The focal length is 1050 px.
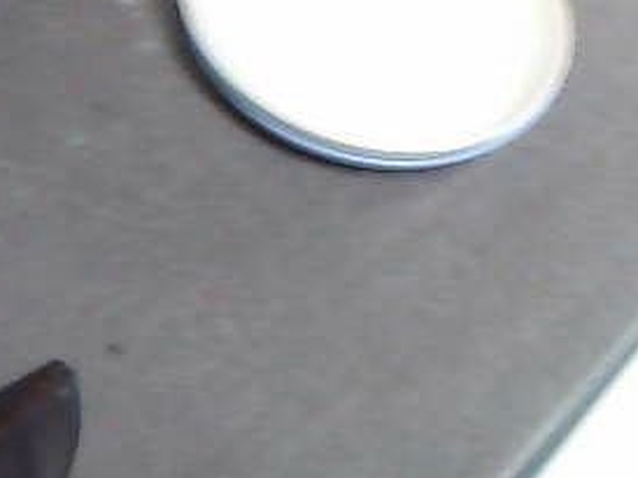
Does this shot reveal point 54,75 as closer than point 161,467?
No

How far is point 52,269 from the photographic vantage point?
0.476 metres

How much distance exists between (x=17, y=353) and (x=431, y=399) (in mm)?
171

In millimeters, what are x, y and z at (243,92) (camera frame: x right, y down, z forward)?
(-37, -71, 519)

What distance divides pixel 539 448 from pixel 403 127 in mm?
168

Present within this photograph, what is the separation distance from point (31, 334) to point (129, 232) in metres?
0.060

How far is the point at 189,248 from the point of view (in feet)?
1.604

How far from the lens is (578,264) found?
1.680ft

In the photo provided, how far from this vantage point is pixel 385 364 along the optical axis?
47.4 centimetres

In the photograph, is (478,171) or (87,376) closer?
(87,376)

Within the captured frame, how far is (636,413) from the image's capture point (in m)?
0.478

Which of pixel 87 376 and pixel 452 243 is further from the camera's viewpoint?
pixel 452 243

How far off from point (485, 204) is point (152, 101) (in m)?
0.170

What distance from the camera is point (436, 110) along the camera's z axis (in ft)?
1.742

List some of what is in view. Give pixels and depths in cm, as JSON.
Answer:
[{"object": "white plate", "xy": [373, 8], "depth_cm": 56.1}]

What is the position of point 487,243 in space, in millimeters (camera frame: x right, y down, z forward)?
(82, 3, 512)

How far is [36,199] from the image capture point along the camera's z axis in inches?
19.35

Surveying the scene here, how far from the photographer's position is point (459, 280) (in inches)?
19.65
